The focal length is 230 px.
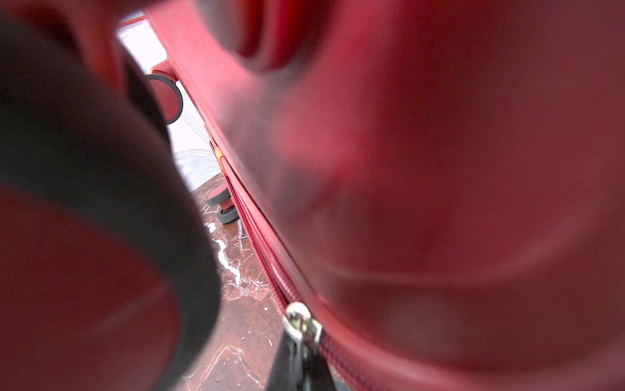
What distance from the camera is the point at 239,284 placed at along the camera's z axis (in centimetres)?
27.2

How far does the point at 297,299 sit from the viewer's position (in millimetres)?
93

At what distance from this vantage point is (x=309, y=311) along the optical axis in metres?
0.089

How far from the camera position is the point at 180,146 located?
59.5cm

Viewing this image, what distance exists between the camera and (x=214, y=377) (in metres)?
0.199

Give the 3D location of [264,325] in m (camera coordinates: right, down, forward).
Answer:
(-0.047, 0.118, 0.221)

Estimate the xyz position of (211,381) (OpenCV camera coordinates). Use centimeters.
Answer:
(-8.9, 15.2, 19.7)

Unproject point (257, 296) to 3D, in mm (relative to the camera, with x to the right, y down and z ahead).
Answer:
(-61, 103, 250)

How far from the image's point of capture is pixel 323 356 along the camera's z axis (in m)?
0.079

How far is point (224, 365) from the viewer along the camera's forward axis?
0.204 m

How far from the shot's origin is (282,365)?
0.227 ft

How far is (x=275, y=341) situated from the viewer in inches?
8.07

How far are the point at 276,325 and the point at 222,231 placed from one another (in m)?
0.202
